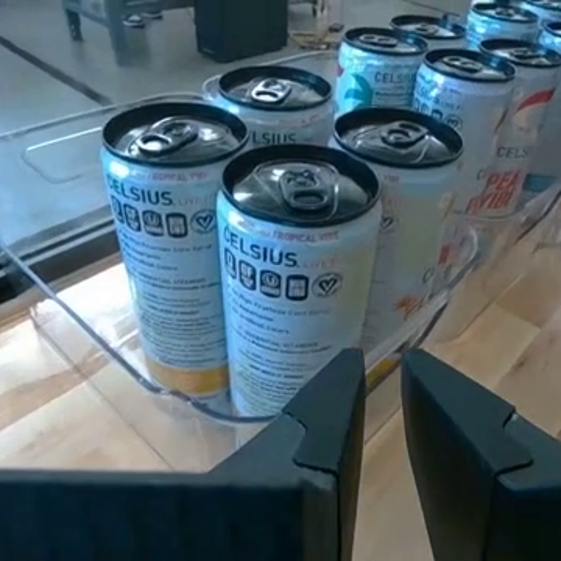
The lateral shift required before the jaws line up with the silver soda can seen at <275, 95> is 1.6 inches to the left.
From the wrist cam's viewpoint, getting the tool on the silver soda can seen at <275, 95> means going up.
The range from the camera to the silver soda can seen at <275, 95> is 9.1 inches.
